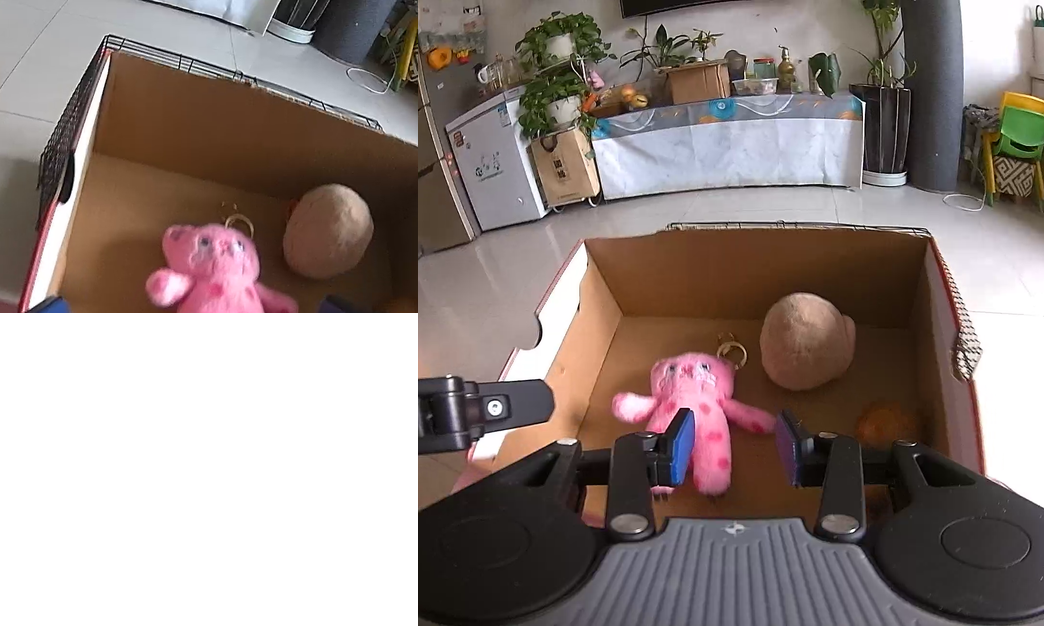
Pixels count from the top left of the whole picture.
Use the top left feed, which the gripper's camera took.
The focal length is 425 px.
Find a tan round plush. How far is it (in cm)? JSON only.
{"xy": [330, 232], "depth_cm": 32.4}
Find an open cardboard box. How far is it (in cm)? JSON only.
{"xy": [134, 129], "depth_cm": 34.6}
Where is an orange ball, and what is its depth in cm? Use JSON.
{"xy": [403, 309], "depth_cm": 31.5}
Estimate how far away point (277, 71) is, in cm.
134.5
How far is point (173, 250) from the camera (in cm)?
31.0
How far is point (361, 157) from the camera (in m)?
0.349
